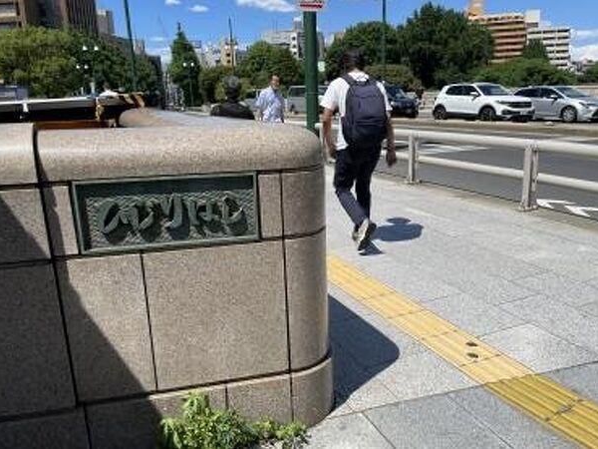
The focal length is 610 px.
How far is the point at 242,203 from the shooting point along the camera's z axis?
2536 mm

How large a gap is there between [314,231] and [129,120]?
2268 mm

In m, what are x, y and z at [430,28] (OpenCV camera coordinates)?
(16.46, -24.59, 76.97)

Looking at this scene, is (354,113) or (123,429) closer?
(123,429)

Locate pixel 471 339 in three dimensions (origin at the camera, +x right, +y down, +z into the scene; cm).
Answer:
(105, 70, 373)

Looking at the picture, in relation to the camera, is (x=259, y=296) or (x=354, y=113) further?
(x=354, y=113)

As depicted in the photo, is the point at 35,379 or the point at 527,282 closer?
the point at 35,379

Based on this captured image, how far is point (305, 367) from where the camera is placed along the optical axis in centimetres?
282

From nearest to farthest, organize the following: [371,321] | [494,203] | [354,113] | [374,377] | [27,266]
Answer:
[27,266] → [374,377] → [371,321] → [354,113] → [494,203]

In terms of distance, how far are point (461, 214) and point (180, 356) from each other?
5.37 meters

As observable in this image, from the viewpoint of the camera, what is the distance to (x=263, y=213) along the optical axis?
2554 mm

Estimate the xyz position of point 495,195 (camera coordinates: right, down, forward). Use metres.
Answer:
(2.95, -0.44, 9.17)

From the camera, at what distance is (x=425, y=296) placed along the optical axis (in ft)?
14.7

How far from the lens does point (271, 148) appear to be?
249 cm

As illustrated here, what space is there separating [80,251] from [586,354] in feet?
9.11

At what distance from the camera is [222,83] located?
22.6 feet

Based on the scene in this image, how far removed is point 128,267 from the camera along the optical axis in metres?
2.48

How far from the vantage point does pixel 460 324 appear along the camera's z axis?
13.0ft

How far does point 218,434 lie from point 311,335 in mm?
581

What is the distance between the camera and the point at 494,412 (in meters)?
2.91

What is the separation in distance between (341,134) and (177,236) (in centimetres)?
306

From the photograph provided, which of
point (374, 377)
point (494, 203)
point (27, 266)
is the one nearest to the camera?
point (27, 266)

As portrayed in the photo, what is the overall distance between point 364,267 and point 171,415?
2867 millimetres
